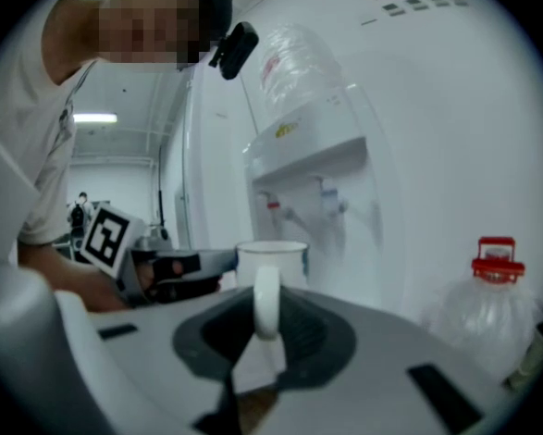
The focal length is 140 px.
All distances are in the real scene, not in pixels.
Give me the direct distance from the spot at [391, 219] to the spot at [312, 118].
Roughly 19.5 centimeters.

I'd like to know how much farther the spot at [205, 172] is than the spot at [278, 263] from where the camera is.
The spot at [205, 172] is farther by 59.2 centimeters.

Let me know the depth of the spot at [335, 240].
It's 22.9 centimeters away.

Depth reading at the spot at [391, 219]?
About 14.9 centimeters from the camera.

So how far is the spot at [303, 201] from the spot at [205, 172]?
It's about 64.1 centimeters.

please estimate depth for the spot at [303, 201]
26.7 centimeters, roughly.

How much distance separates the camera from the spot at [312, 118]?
Roughly 20.0 centimeters.

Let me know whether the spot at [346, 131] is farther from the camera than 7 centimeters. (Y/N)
Y

